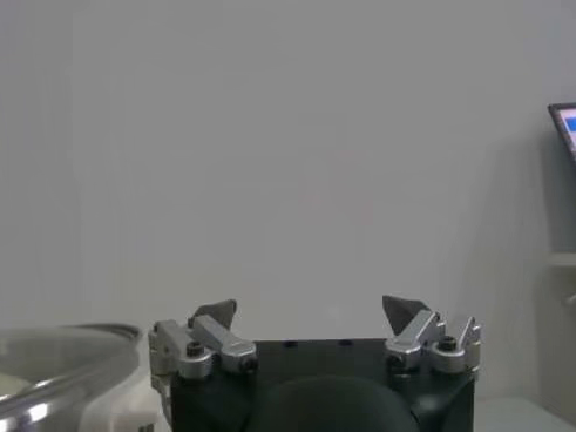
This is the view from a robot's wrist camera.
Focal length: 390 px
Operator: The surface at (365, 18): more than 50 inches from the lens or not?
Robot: No.
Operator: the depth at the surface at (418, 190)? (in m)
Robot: 0.653
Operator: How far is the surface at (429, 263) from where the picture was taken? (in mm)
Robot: 645
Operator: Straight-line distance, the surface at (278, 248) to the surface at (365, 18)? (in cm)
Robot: 42.2
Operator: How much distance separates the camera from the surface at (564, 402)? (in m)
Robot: 0.640
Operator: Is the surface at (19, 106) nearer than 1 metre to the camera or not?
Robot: Yes.
